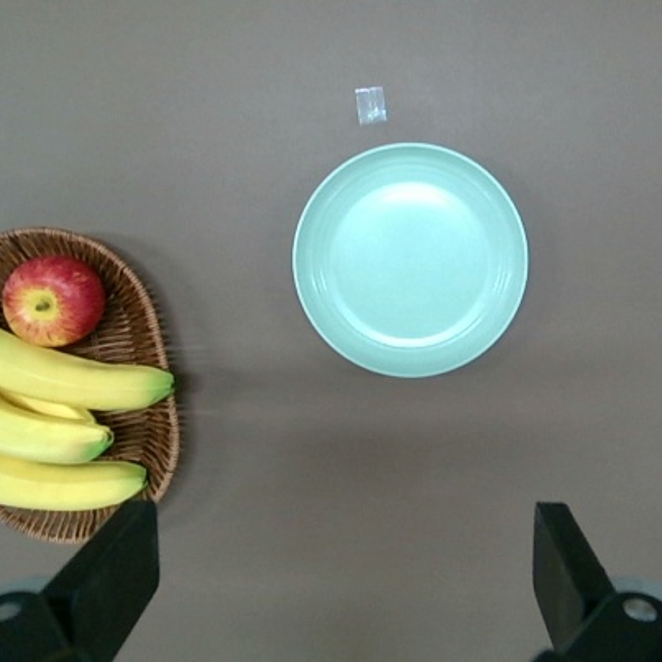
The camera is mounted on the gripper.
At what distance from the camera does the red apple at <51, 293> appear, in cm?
Roughly 49cm
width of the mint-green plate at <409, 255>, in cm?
Roughly 20cm
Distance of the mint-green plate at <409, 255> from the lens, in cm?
Roughly 55cm
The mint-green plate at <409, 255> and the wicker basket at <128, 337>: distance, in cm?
Roughly 25cm
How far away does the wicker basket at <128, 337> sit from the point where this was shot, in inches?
Roughly 22in
